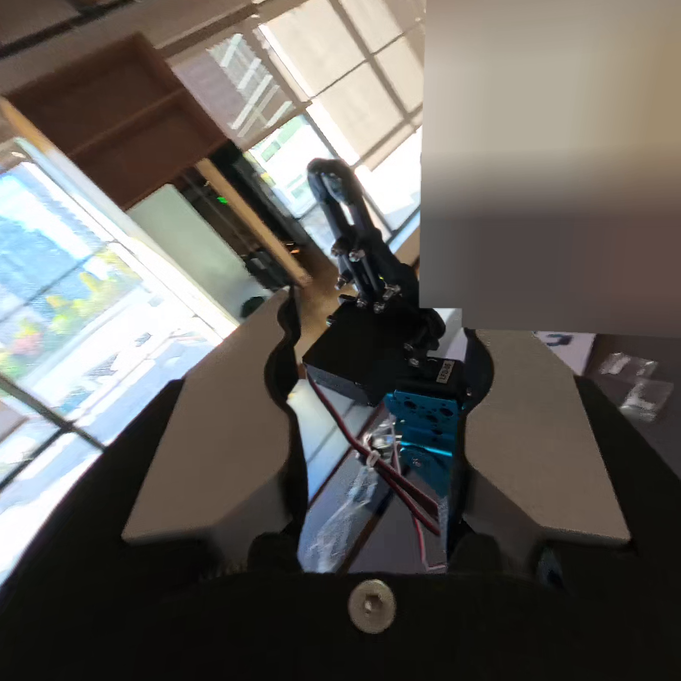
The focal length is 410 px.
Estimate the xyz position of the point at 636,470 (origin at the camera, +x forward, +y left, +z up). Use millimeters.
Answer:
(66, -52, -22)

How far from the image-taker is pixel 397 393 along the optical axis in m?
0.225

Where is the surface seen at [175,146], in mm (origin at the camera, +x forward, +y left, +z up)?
(3095, 1184, 1437)

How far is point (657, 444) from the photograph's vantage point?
421mm

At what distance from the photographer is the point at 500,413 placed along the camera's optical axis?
0.080 meters

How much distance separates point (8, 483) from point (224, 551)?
3.767 metres

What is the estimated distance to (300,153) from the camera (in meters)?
4.036

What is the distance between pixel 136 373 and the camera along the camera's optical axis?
338.2 cm

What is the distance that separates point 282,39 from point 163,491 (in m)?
4.812

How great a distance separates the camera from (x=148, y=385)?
134.86 inches

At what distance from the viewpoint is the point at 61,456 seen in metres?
3.165

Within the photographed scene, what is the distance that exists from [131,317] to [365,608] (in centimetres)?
366.7

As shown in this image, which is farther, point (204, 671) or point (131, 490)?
point (131, 490)

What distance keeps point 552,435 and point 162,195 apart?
339.8 cm

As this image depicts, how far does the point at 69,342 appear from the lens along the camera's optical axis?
10.385 ft

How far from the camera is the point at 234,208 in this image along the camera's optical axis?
311.3 cm

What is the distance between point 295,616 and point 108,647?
2.2 centimetres

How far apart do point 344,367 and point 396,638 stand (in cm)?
13.5

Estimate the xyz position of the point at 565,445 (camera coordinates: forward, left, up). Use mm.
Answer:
(72, -42, -19)
